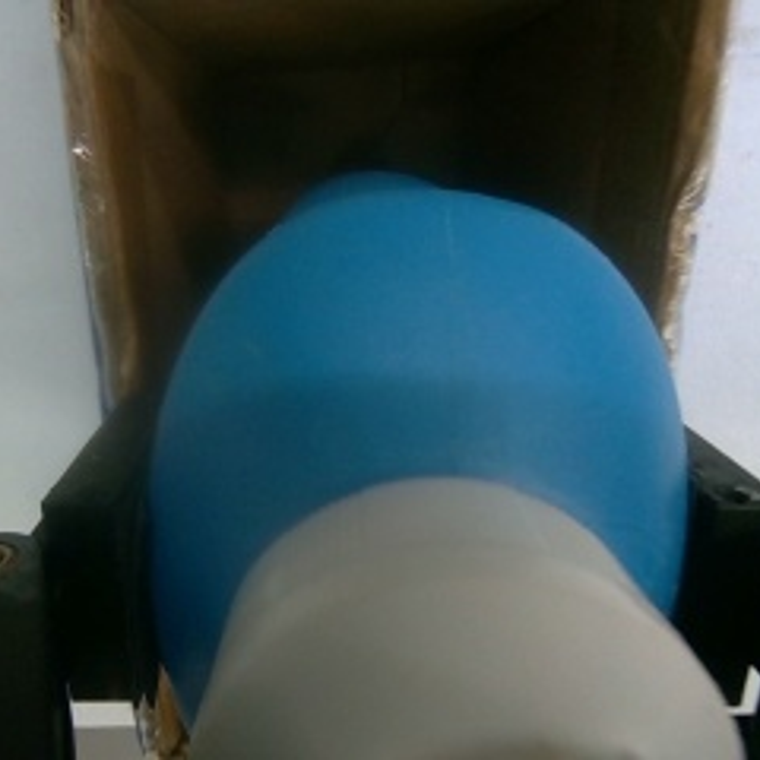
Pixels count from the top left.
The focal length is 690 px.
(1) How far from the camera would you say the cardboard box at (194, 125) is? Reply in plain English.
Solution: The camera sees the cardboard box at (194, 125) at a depth of 7.7 in.
